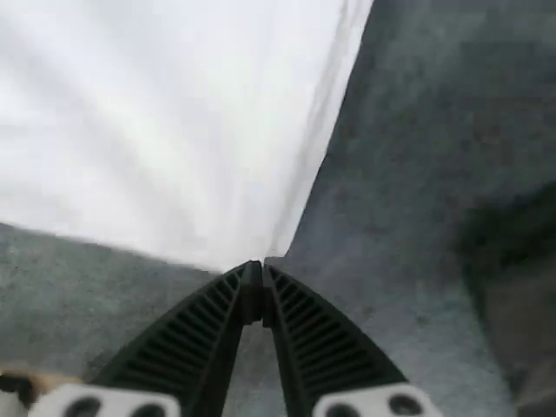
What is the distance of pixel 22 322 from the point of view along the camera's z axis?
0.639 feet

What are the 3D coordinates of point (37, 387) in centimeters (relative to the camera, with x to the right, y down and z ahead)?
(-13.5, 9.7, 21.2)

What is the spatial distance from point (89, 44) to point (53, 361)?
6.29 inches

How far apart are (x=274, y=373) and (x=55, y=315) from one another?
0.114 meters

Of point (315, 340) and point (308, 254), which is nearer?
point (315, 340)

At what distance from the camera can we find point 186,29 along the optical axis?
14.3 cm

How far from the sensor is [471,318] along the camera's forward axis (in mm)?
199

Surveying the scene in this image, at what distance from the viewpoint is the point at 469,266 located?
16.3cm

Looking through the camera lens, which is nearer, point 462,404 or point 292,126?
point 292,126

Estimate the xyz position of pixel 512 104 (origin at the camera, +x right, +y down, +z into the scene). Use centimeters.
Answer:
(9.0, -4.1, 15.6)

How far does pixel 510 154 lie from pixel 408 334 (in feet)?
0.329

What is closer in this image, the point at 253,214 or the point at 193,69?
the point at 193,69

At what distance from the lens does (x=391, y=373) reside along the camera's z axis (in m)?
0.084

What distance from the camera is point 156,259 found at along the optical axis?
0.182 m

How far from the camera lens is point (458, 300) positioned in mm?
194

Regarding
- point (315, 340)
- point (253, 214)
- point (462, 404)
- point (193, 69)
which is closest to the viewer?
point (315, 340)

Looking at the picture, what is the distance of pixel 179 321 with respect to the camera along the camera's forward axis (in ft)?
0.324

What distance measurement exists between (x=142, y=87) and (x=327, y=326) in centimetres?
11.4

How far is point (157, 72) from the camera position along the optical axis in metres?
0.149

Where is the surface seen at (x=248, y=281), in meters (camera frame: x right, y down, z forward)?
(-0.011, 0.022, 0.120)

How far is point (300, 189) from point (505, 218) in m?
0.094

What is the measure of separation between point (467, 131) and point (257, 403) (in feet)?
0.574

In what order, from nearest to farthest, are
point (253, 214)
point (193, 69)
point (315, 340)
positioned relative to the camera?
point (315, 340) < point (193, 69) < point (253, 214)
